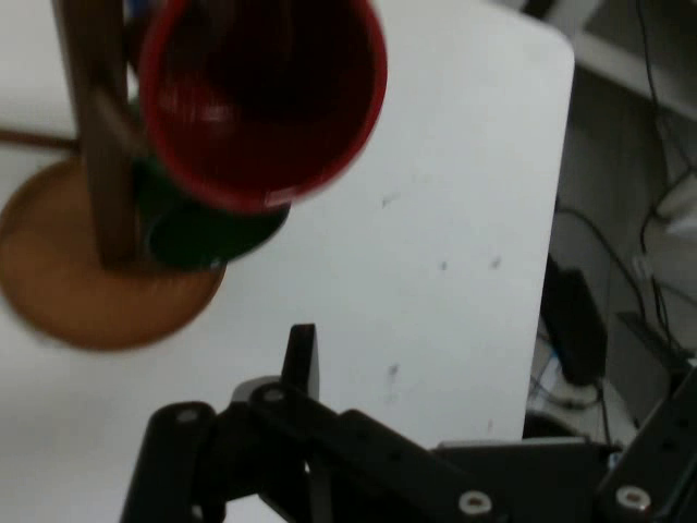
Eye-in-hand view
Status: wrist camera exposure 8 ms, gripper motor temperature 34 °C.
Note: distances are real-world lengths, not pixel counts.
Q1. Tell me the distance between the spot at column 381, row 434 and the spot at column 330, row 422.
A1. roughly 1.1cm

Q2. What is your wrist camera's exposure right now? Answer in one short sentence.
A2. My wrist camera's exposure is 8 ms.

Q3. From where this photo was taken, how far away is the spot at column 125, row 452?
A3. I'd say 40.2cm.

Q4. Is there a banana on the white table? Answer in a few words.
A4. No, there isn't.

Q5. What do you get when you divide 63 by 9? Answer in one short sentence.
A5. Dividing 63 by 9 gives 7.

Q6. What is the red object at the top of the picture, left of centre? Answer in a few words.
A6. A red mug

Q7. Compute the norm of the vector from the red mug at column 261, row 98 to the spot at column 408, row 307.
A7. roughly 23.9cm

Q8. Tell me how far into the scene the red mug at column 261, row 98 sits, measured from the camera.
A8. Estimated at 31.8cm.

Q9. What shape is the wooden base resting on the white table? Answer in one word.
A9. Round

